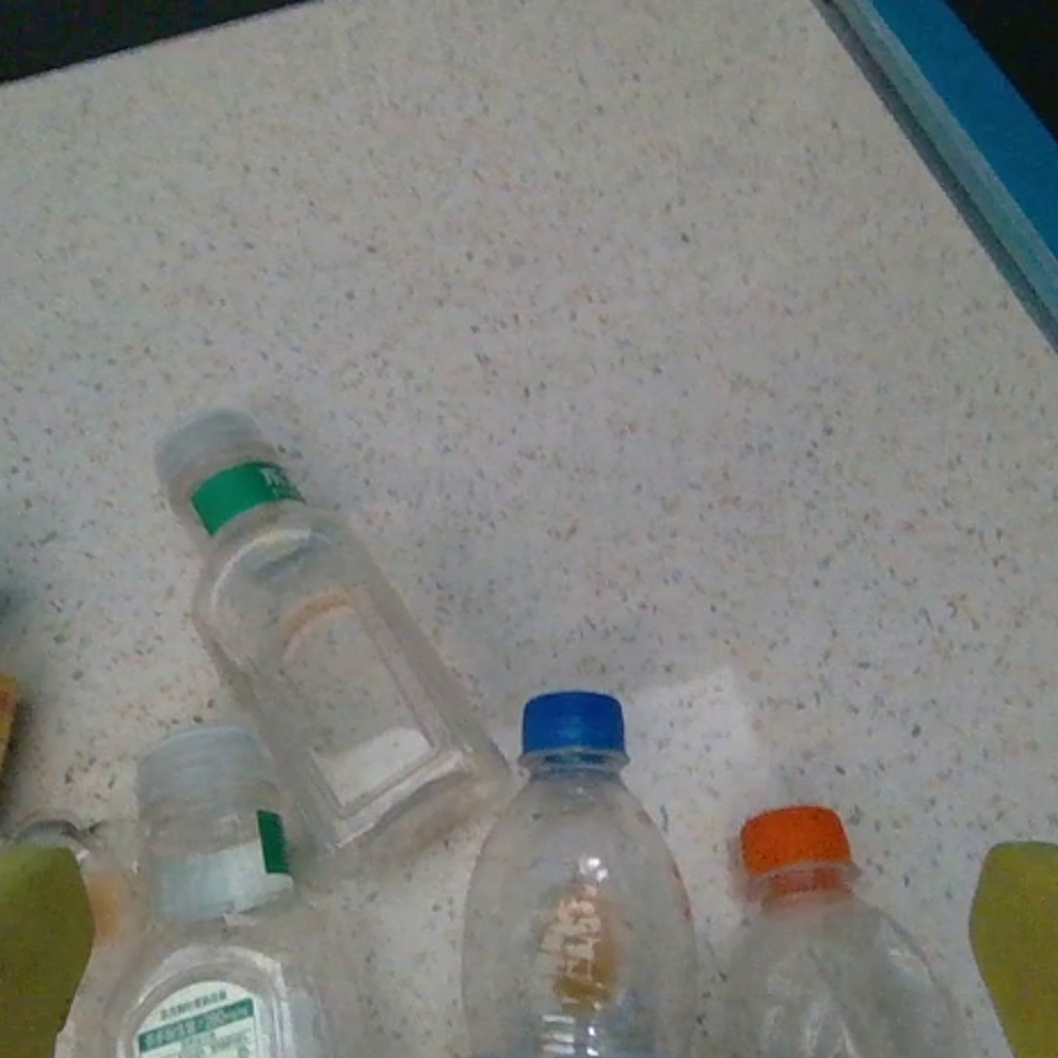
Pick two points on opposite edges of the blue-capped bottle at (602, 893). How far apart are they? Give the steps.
Actual size ≈ 5.8 cm
Edges: (467, 893), (686, 893)
Size in pixels = 686 - 467 = 219 px
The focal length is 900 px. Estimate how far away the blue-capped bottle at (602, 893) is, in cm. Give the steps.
Depth = focal length × actual size / size in pixels = 900 × 5.8 / 219 = 23.8 cm
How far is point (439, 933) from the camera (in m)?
0.27
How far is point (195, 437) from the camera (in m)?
0.30
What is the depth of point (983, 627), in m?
0.30
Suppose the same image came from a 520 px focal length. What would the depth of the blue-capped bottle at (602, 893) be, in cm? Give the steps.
Depth = focal length × actual size / size in pixels = 520 × 5.8 / 219 = 13.8 cm
